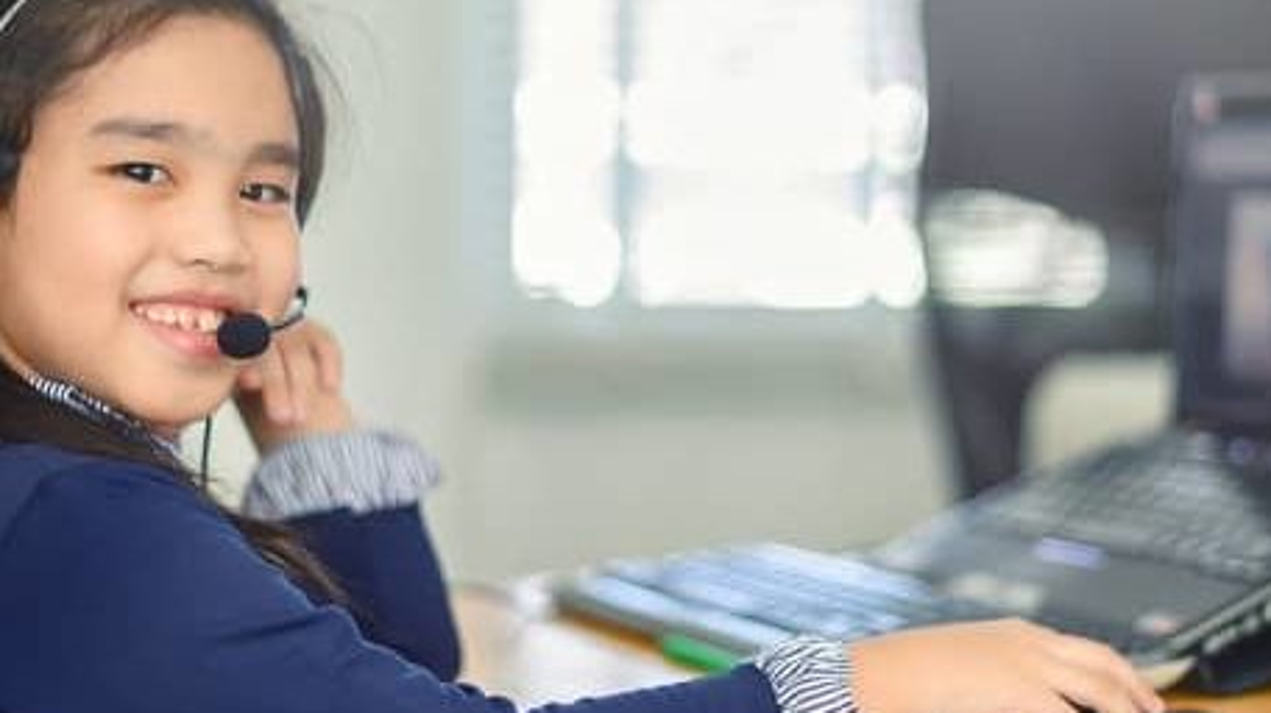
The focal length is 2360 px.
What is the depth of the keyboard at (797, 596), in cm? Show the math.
Opposite edges: (555, 591), (987, 616)
True span ≈ 25.5 cm
Span in the image = √((987 - 555)² + (616 - 591)²) = 433 px
Distance from the camera = focal length × true span / span in the image = 2360 × 25.5 / 433 = 139.0 cm
